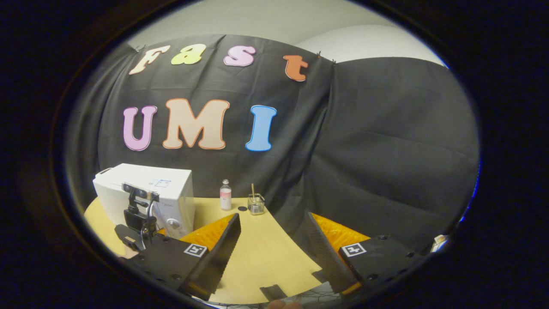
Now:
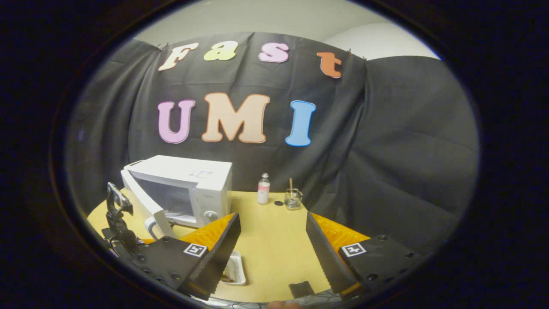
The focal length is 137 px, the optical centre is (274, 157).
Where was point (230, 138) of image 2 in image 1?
[189, 145]
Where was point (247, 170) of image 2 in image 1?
[208, 176]
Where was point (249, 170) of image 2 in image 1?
[211, 176]
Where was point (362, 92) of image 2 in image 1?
[326, 95]
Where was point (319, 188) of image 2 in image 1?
[283, 192]
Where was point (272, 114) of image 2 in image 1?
[232, 120]
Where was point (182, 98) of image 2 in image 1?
[146, 104]
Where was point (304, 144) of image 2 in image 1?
[264, 149]
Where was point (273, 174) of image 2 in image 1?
[235, 180]
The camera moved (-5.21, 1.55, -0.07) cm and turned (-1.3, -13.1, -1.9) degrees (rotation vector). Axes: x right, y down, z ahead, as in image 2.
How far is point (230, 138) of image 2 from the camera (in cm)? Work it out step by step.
In image 1: (189, 145)
Lens distortion: too large to triangulate
Depth ≈ 74.4 cm
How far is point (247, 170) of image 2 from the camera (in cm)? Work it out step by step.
In image 1: (208, 176)
Lens distortion: too large to triangulate
Depth ≈ 80.8 cm
